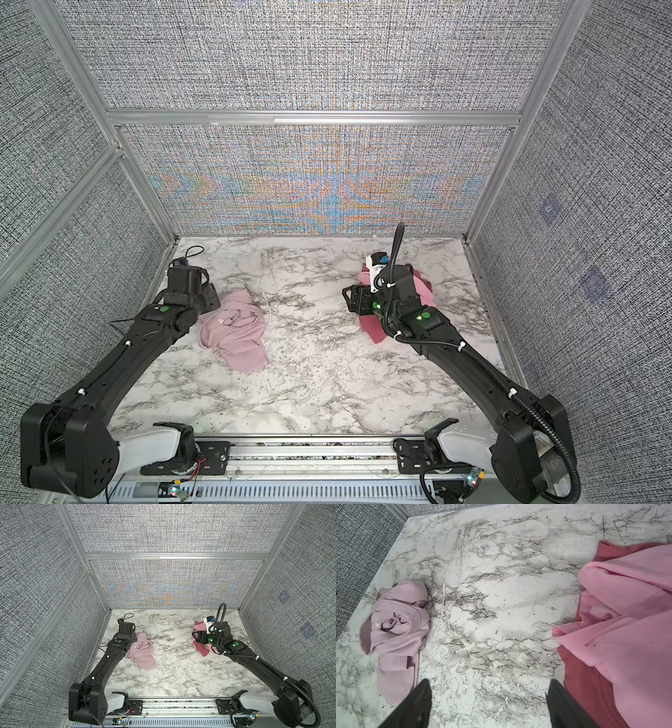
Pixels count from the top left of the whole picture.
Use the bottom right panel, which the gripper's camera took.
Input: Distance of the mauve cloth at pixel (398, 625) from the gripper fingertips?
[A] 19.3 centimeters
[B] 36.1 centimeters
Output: [B] 36.1 centimeters
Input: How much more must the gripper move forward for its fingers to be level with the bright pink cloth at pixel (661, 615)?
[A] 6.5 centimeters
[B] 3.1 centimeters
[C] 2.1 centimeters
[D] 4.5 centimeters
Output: [A] 6.5 centimeters
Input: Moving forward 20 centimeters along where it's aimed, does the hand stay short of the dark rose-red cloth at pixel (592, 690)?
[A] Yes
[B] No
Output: [B] No
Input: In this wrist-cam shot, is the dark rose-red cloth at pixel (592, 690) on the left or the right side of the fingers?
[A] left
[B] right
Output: [B] right
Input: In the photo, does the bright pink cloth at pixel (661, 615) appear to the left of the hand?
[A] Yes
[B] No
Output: [B] No
